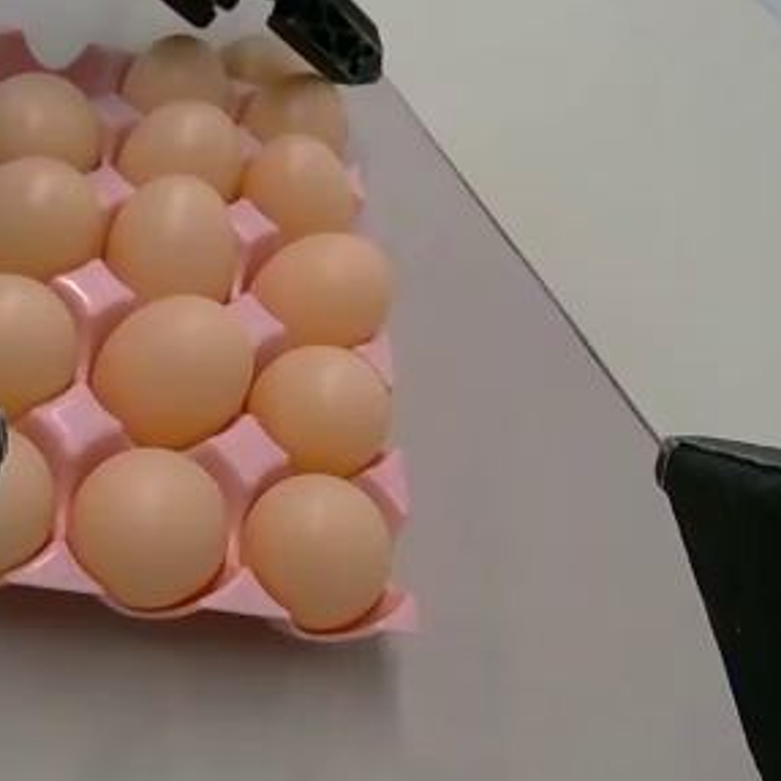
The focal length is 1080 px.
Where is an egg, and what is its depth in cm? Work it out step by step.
Pixel: (148, 526)
Edges: (95, 470), (208, 584)
Apparent size = √((208 − 95)² + (584 − 470)²) = 161 px
True size ≈ 3.9 cm
Depth = focal length × true size ÷ apparent size = 1080 × 3.9 ÷ 161 = 26.2 cm
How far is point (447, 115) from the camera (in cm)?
49.9
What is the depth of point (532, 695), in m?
0.294
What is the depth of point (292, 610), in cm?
26.6
